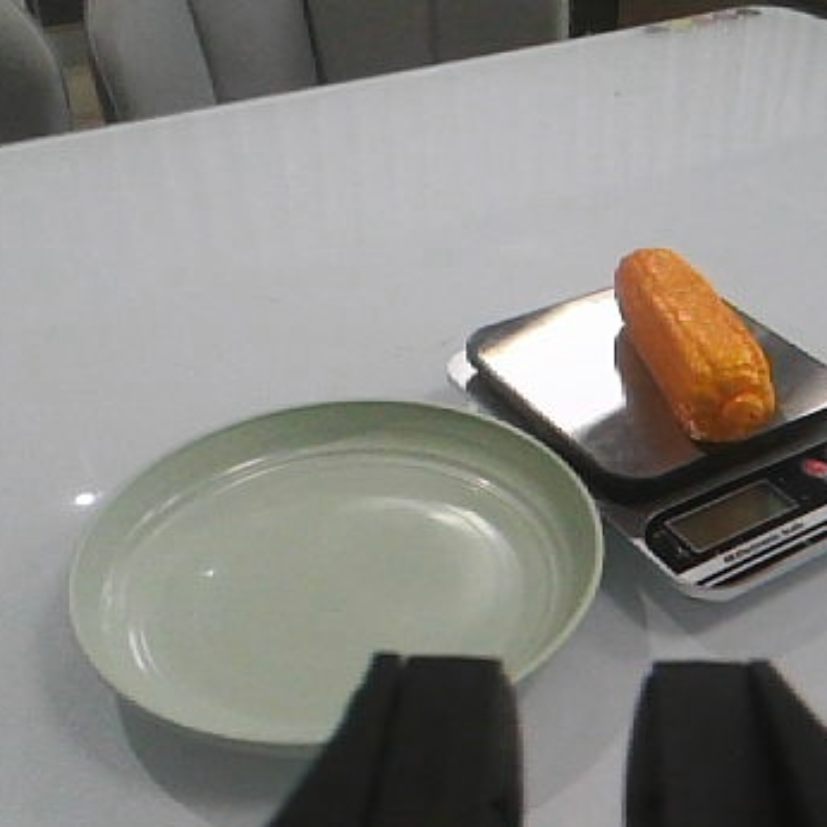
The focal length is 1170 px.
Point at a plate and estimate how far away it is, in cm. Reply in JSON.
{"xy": [302, 541], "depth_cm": 47.7}
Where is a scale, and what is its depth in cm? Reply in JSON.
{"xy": [732, 515], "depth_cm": 47.2}
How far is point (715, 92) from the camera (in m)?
0.953
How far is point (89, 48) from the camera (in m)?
1.017
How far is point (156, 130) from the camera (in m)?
0.860
